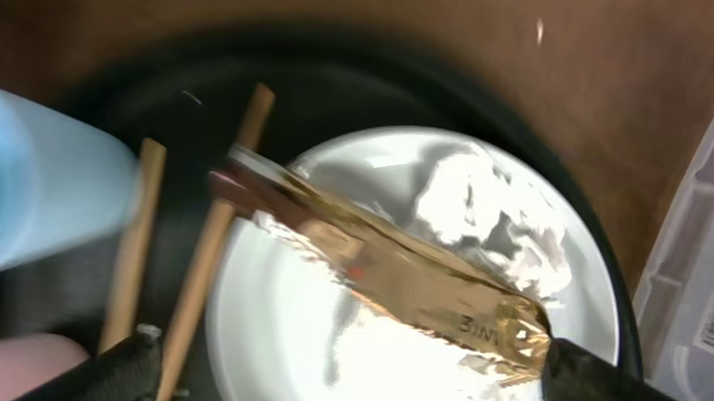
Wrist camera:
What's the distance to pixel <70, 327> from the camera position?
[A] 0.235 m
[B] 0.366 m

[A]

Camera-to-pixel <366, 397> range?
[A] 0.145 m
[B] 0.215 m

[B]

What distance separates pixel <212, 150> from the camera?
[A] 0.114 m
[B] 0.225 m

[B]

Based on this photo, what's the distance between pixel <366, 397> and pixel <184, 188>?
[A] 0.067 m
[B] 0.099 m
[C] 0.219 m
[D] 0.147 m

[D]

i need the depth for pixel <646, 155>
[A] 0.129 m
[B] 0.206 m

[B]

Check: pixel <110, 98> nearer than 0.34 m to camera?
[A] No
[B] Yes

[B]

Estimate the distance from the camera to pixel <177, 57>.
[A] 0.153 m
[B] 0.223 m
[C] 0.104 m

[B]

Need depth of pixel <184, 188> from the camera.
[A] 0.227 m
[B] 0.132 m
[C] 0.388 m

[A]

